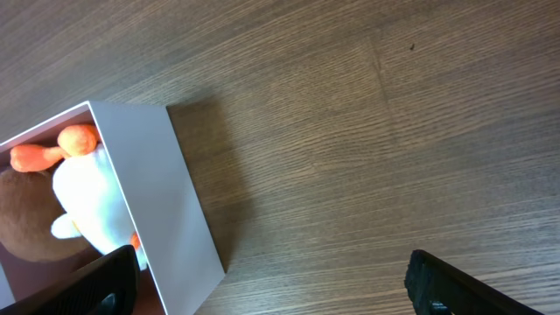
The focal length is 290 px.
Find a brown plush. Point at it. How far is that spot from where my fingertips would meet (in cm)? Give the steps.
Where the fingertips would meet: pixel (276, 260), depth ~ 9.5 cm
Brown plush: pixel (30, 206), depth ~ 26.1 cm
Forward = object depth - fingertip depth = 26.1 - 9.5 = 16.6 cm
Right of the fingertips ~ -22.9 cm
Down from the fingertips ~ 1.1 cm
Straight-line distance = sqrt(forward**2 + right**2 + down**2) = sqrt(16.6**2 + (-22.9)**2 + 1.1**2) = 28.3 cm
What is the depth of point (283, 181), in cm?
27.4
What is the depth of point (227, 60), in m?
0.274
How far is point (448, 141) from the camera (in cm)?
23.4
